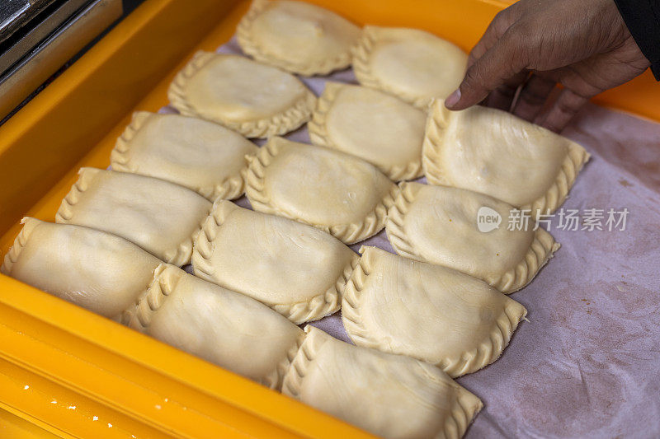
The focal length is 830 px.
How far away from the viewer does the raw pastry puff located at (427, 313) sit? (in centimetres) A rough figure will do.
Looks like 56 centimetres.

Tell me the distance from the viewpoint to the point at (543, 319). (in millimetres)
593 millimetres, roughly.

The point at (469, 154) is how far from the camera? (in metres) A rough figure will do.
It's about 0.64 metres away.

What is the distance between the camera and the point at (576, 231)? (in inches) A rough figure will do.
I'd say 25 inches.

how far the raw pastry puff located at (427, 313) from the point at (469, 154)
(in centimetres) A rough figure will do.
Around 15 centimetres, point to point.

